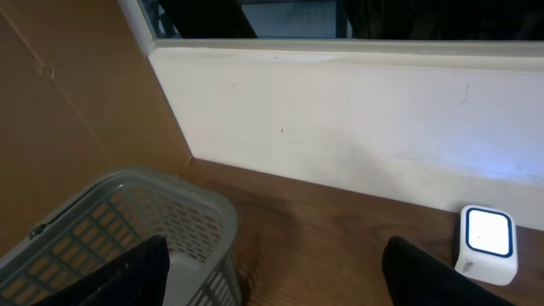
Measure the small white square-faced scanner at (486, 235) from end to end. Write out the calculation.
True size ~ 13.8 cm
Edges: (485, 282), (488, 209)
Apparent size = sqrt((488 - 485)**2 + (282 - 209)**2) = 73 px
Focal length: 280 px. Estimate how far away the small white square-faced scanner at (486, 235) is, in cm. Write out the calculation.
Depth = focal length * true size / apparent size = 280 * 13.8 / 73 = 52.9 cm
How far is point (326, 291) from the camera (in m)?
0.56
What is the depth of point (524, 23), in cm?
43.0
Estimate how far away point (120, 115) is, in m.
0.67
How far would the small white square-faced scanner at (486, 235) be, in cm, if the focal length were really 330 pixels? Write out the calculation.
Depth = focal length * true size / apparent size = 330 * 13.8 / 73 = 62.4 cm
